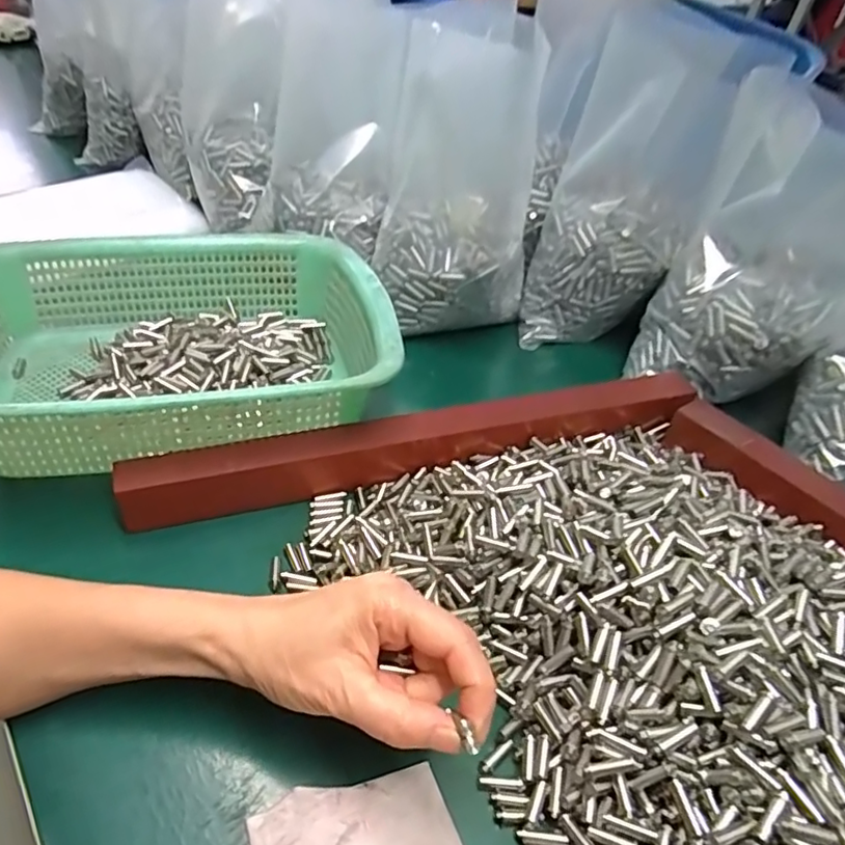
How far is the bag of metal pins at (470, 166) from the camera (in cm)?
50.1
